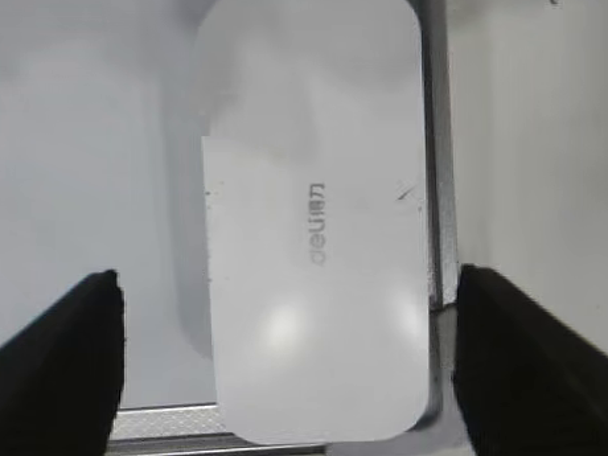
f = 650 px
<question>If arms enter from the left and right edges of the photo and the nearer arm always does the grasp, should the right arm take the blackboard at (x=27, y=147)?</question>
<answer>no</answer>
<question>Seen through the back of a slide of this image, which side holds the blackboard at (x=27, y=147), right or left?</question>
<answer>right</answer>
